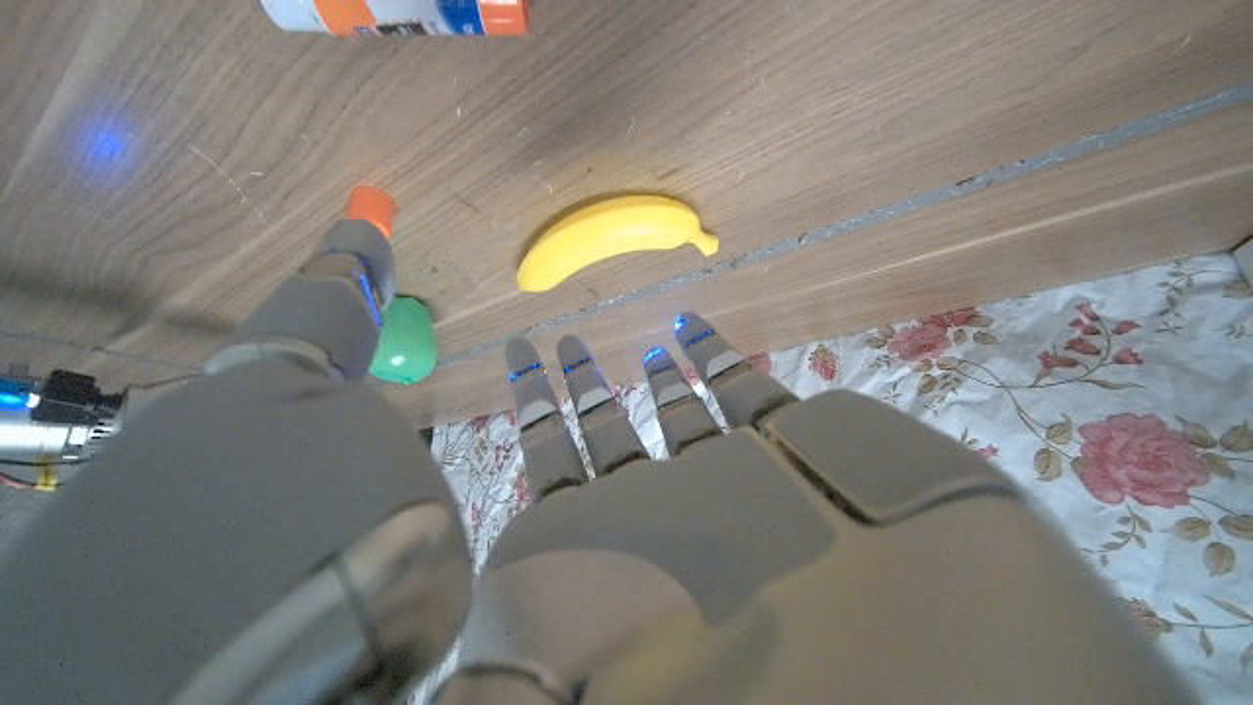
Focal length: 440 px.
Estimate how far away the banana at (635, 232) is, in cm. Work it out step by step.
Physical size ≈ 12.9 cm
Endpoints: (528, 255), (698, 219)
Size in the image = √((698 - 528)² + (255 - 219)²) = 174 px
Depth = focal length × physical size / size in the image = 440 × 12.9 / 174 = 32.6 cm
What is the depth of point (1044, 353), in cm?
46.0
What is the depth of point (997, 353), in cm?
48.0
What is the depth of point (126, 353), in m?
0.52
